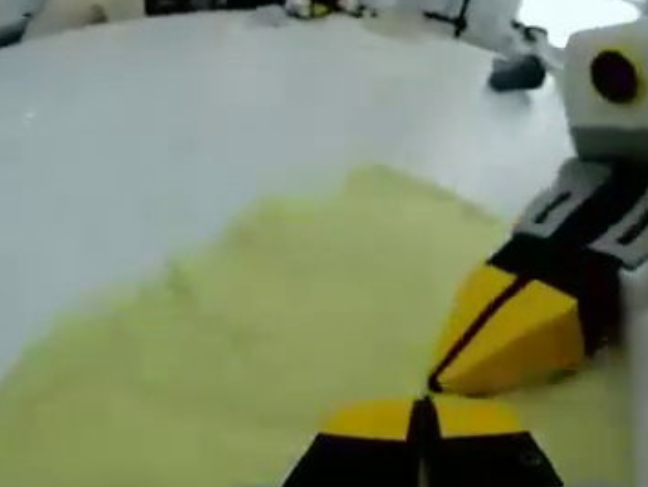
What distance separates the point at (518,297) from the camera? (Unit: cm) Approx. 11.9 cm
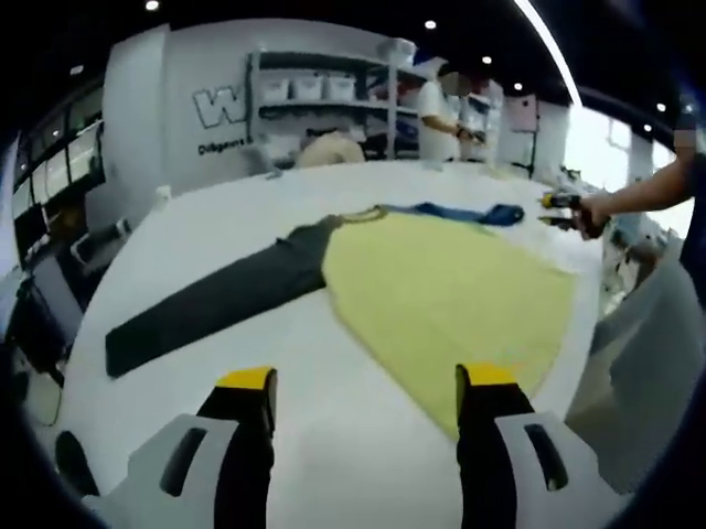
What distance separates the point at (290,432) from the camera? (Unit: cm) Approx. 13.7 cm
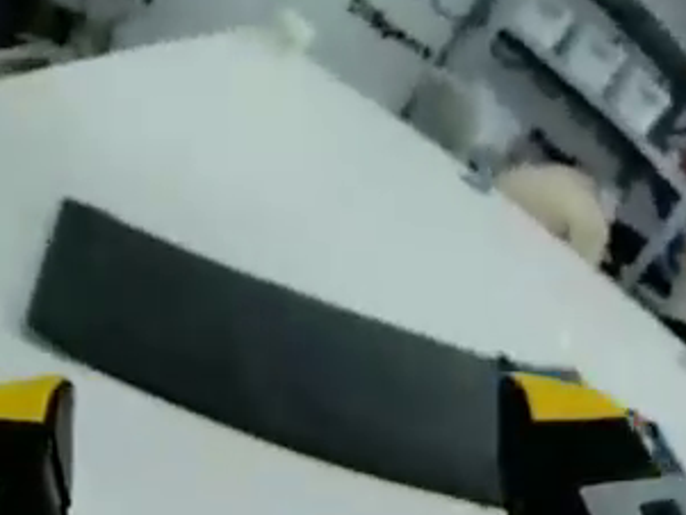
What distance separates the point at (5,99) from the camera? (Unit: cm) Approx. 23.0 cm
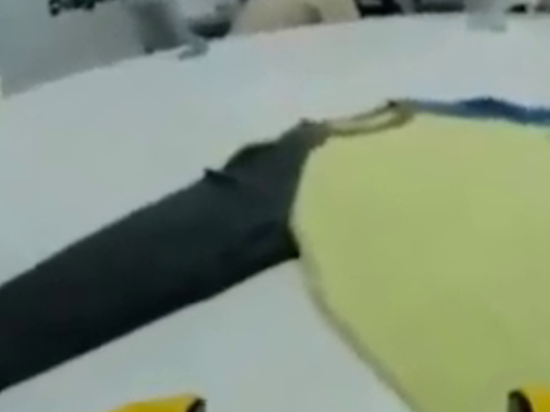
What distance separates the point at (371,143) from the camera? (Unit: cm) Approx. 41.2 cm
